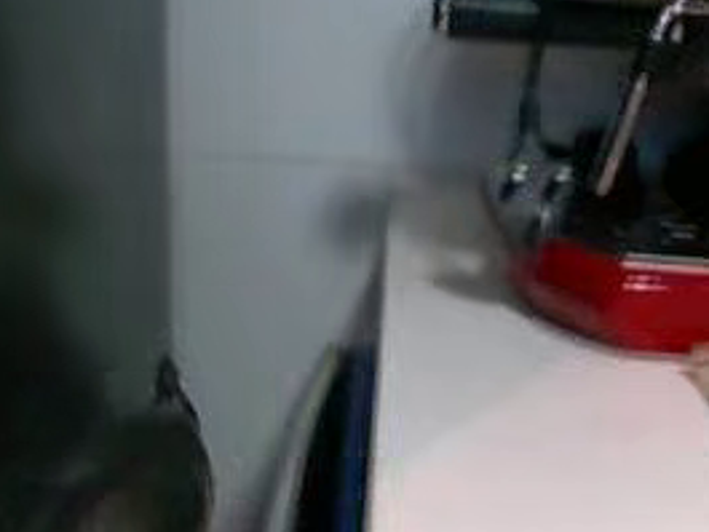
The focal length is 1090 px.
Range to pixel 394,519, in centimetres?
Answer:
32.1
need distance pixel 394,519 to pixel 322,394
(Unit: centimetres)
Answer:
34.1
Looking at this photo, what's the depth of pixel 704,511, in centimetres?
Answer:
33.1
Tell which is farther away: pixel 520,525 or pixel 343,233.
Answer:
pixel 343,233
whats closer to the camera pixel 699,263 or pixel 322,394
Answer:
pixel 699,263
